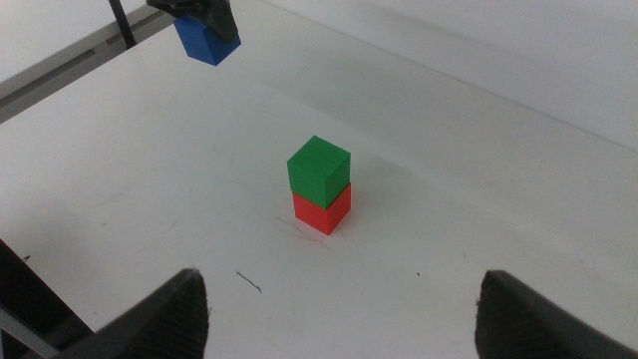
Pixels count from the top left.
The estimated depth of the spot at pixel (539, 232) from the camera is 54.4 cm.
From the viewpoint of this photo, the spot at pixel (292, 55) is 79.3 cm away.
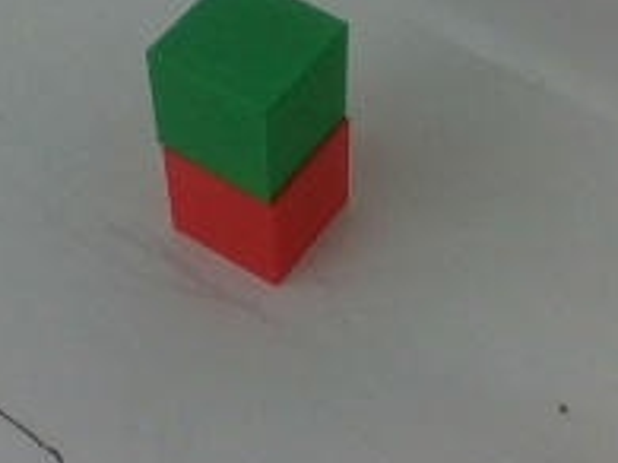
The estimated depth of the spot at pixel (562, 239) from the camera is 56.7 cm.
From the viewpoint of this photo, the spot at pixel (1, 226) is 56.1 cm away.
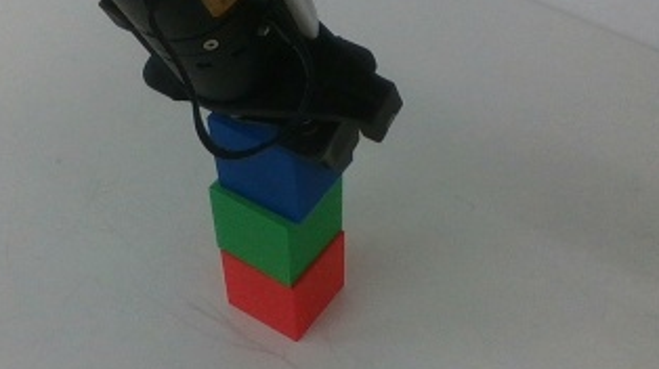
The estimated depth of the spot at pixel (290, 15) from the camera is 34.7 cm.
From the viewpoint of this photo, the spot at pixel (194, 135) is 65.7 cm away.
